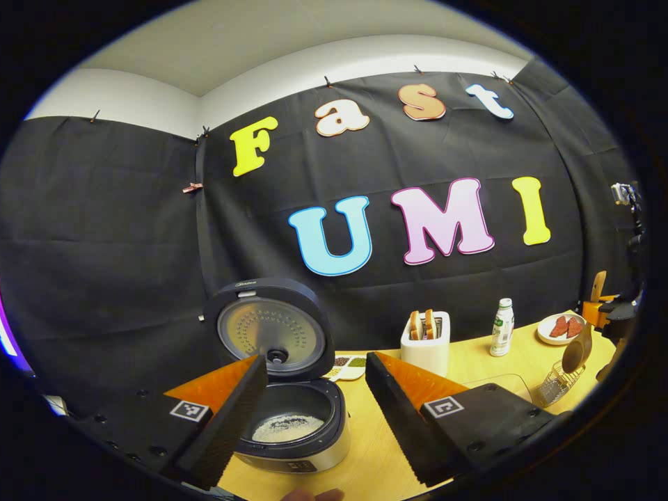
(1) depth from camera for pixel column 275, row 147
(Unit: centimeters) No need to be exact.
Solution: 91 cm.
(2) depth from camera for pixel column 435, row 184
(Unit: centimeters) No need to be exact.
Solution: 75 cm.
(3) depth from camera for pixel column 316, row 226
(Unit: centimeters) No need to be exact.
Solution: 88 cm.
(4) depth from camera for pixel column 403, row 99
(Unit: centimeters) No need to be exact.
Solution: 74 cm.
